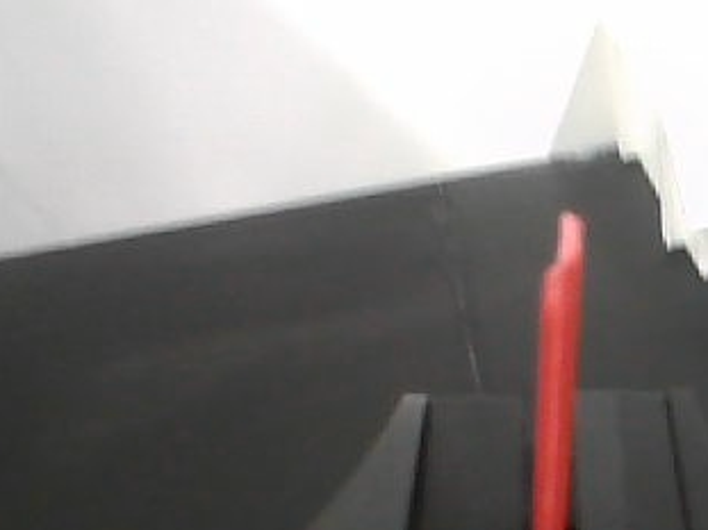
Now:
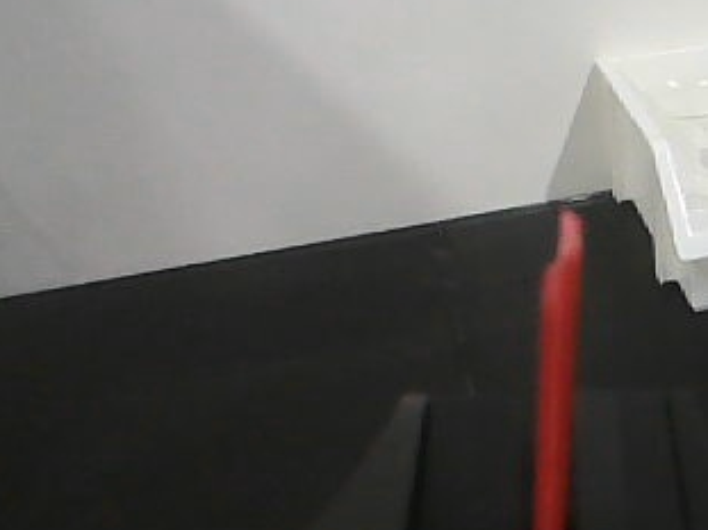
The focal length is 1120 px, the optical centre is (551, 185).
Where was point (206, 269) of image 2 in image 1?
[197, 231]
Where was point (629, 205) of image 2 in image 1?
[636, 166]
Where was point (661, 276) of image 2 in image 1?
[669, 242]
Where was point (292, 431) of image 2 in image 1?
[287, 404]
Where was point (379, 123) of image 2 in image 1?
[374, 81]
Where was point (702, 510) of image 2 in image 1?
on the gripper
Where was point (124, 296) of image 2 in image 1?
[113, 260]
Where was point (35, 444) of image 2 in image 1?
[21, 417]
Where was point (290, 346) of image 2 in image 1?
[284, 314]
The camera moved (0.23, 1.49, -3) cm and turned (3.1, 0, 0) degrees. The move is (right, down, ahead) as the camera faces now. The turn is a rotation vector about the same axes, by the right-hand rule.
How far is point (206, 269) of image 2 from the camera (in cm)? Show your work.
Same point in image 1: (197, 231)
Lens distortion: small
Corrected for the turn = (197, 231) rotated by (-3.1, 0, 0) degrees = (196, 292)
Shift in y = 292 - 269 = 23 px
Pixels from centre = 292 - 185 = 107 px
Depth = (focal length * move down - pixels from centre * move ahead) / shift = (1120 * 1.49 - 107 * (-3)) / 23 = (1668.8 - (-321)) / 23 = 1989.8 / 23 = 86.5 cm
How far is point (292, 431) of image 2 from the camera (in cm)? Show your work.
Same point in image 1: (287, 404)
Lens distortion: small
Corrected for the turn = (287, 404) rotated by (-3.1, 0, 0) degrees = (284, 468)
Shift in y = 468 - 431 = 37 px
Pixels from centre = 468 - 185 = 283 px
Depth = (focal length * move down - pixels from centre * move ahead) / shift = (1120 * 1.49 - 283 * (-3)) / 37 = (1668.8 - (-849)) / 37 = 2517.8 / 37 = 68.0 cm
